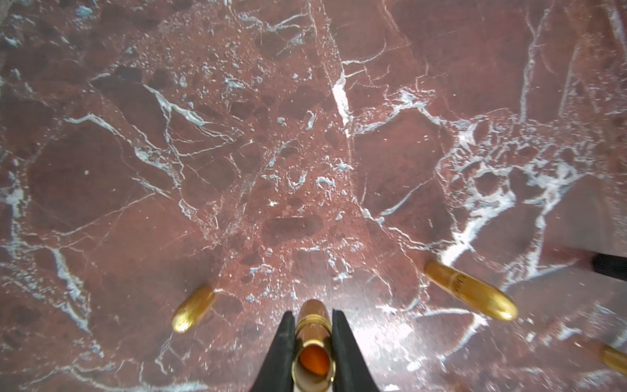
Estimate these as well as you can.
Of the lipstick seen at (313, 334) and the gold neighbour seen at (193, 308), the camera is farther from the gold neighbour.
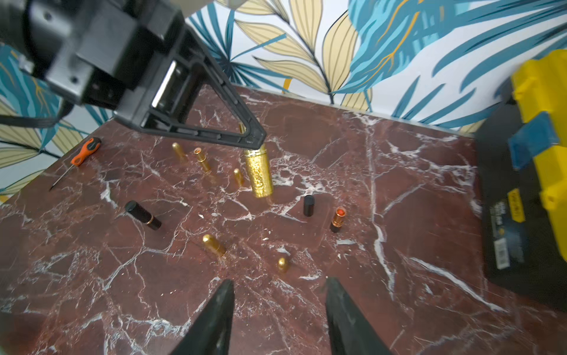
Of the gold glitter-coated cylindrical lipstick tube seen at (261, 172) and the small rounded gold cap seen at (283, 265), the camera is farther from the small rounded gold cap.
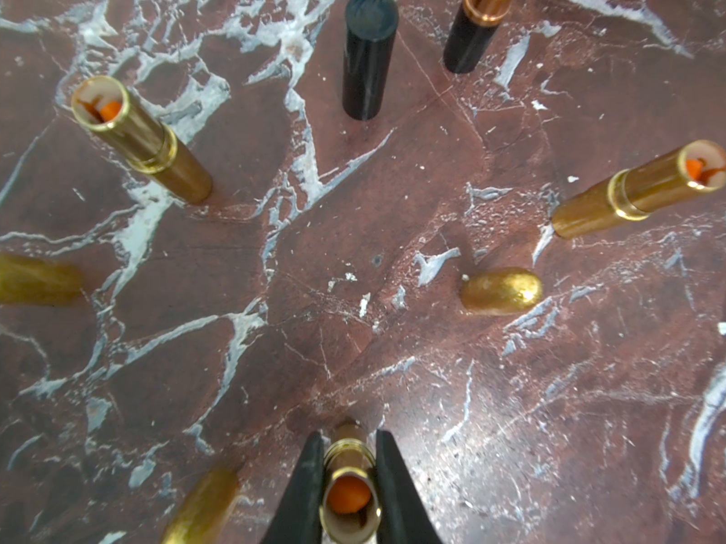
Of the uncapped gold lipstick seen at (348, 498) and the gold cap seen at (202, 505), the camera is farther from the gold cap.
